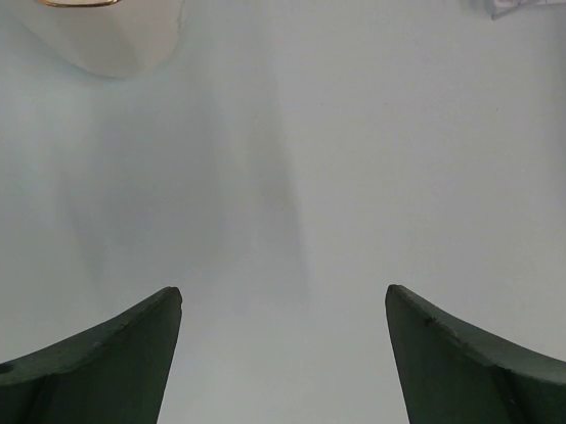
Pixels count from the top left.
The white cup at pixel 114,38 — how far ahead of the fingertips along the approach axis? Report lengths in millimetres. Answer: 89
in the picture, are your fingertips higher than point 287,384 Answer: yes
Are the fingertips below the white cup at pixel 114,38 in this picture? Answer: yes
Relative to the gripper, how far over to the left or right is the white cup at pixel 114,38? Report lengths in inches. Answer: 2.7 left
